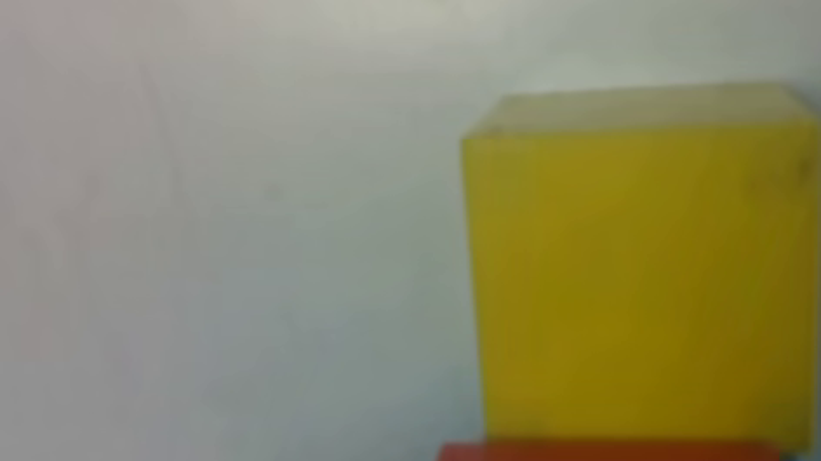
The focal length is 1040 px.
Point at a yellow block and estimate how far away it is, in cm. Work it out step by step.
Pixel: (644, 221)
Opposite edges: (473, 268), (818, 268)
Size in pixels = 818 - 473 = 345 px
Actual size ≈ 4.0 cm
Distance from the camera = focal length × actual size / size in pixels = 1040 × 4.0 / 345 = 12.1 cm
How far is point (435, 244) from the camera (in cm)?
16.3
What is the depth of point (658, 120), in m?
0.122
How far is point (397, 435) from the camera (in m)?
0.173
